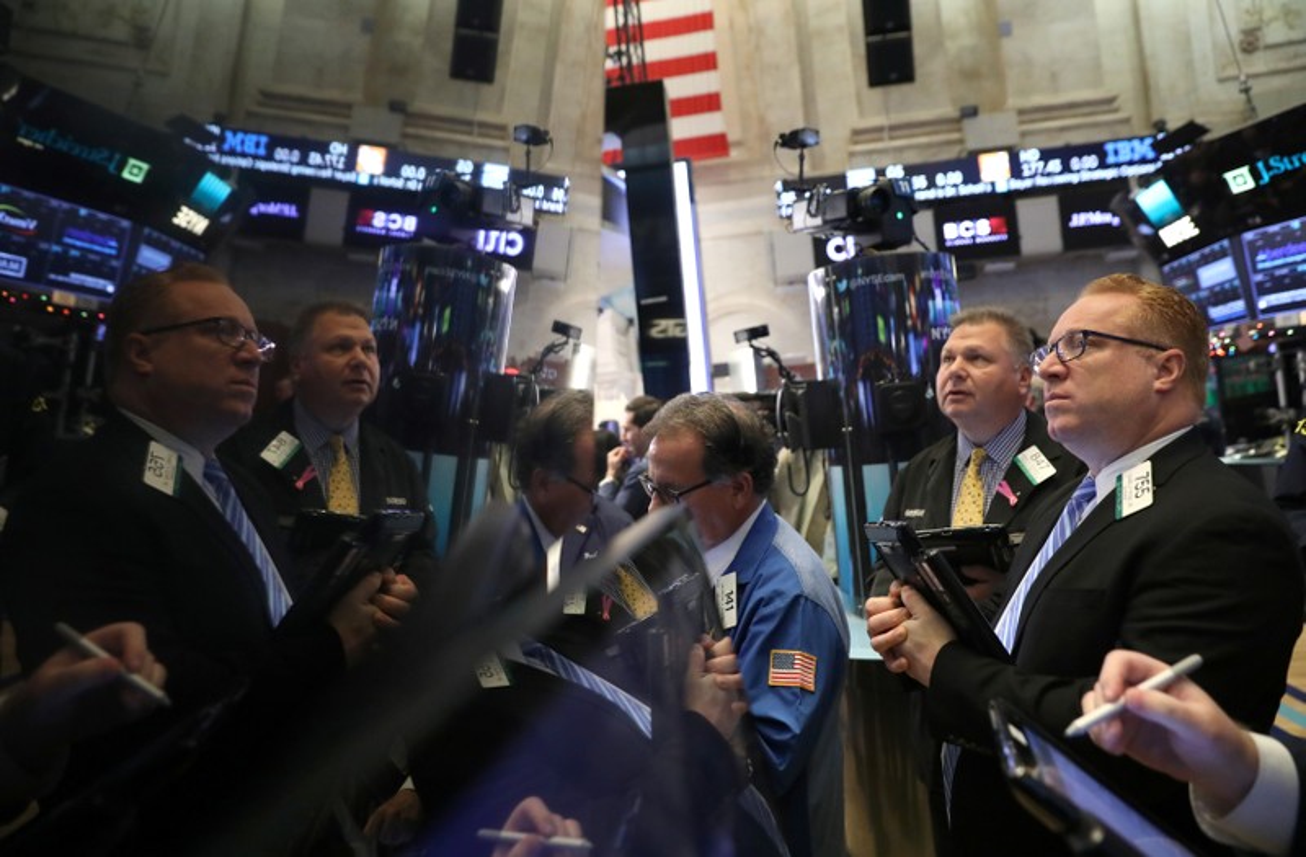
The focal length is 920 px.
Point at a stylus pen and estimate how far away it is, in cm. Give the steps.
Pixel: (1120, 702)
Edge pixels: (1066, 733), (1200, 657)
Apparent size = sqrt((1200 - 1066)**2 + (733 - 657)**2) = 154 px
Real size ~ 12.2 cm
Distance from the camera = focal length * real size / apparent size = 920 * 12.2 / 154 = 72.9 cm
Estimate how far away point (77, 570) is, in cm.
52.1
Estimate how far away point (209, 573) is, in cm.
57.1
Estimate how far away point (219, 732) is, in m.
0.547
